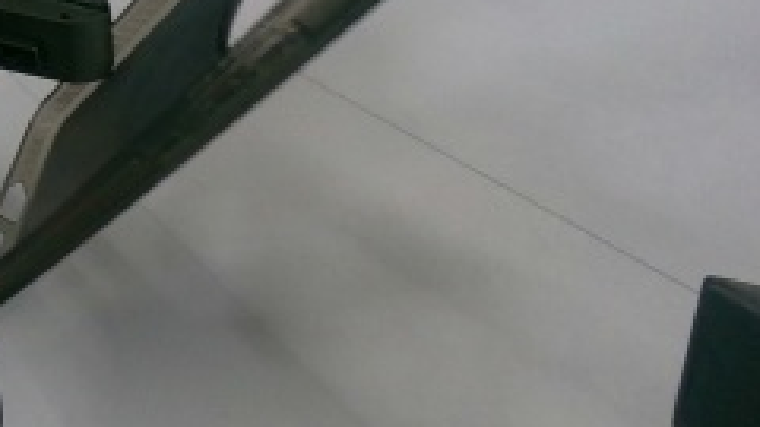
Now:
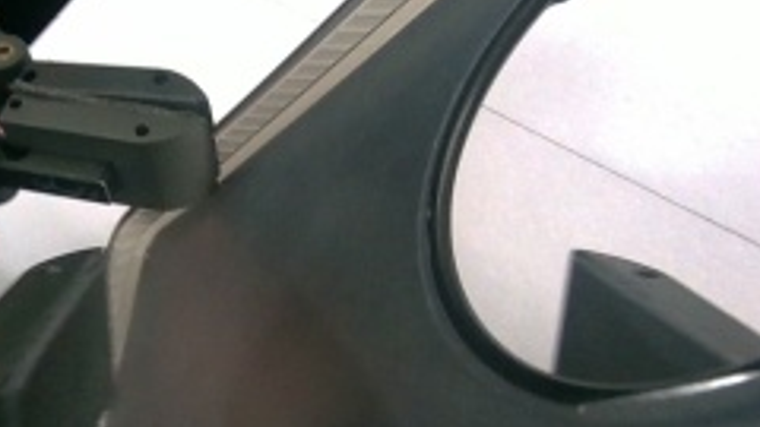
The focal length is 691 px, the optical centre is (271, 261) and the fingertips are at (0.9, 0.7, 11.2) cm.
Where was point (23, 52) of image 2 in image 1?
out of view
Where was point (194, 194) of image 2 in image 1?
[96, 74]
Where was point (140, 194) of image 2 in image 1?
[59, 68]
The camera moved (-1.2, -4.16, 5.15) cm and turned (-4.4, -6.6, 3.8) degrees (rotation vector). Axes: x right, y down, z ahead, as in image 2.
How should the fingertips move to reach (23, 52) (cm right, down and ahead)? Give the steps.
Same point in image 1: out of view, so can't triangulate
Depth by eye ≈ 14.7 cm
Right of the camera = (x − centre x) × depth ÷ focal length = (23 − 271) × 14.7 ÷ 691 = -5.3 cm
Down from the camera = (y − centre y) × depth ÷ focal length = (52 − 261) × 14.7 ÷ 691 = -4.4 cm
Offset = (right, down, depth) − fingertips = (-5.3, -4.4, 14.7) − (0.9, 0.7, 11.2) = (-6.2, -5.1, 3.5) cm
If I closed now, would that point be between the fingertips? no
